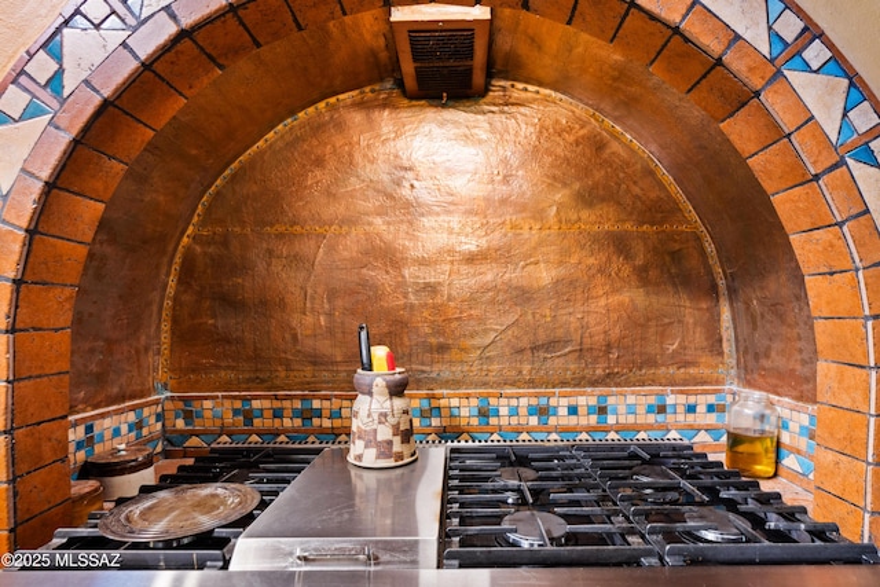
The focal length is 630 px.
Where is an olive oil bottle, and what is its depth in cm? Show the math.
Position in the image: (752, 435)
Opposite edges: (751, 391), (755, 477)
Size in the image = sqrt((755 - 751)^2 + (477 - 391)^2) = 86 px
True size ≈ 19.8 cm
Depth = focal length * true size / size in the image = 630 * 19.8 / 86 = 145.0 cm
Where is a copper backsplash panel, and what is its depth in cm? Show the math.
Position in the image: (446, 253)
Opposite edges: (178, 257), (710, 253)
Size in the image = sqrt((710 - 178)^2 + (257 - 253)^2) = 532 px
True size ≈ 131.2 cm
Depth = focal length * true size / size in the image = 630 * 131.2 / 532 = 155.4 cm
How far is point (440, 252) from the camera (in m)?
1.541
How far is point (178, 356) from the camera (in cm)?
156.0
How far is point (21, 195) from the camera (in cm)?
100.6
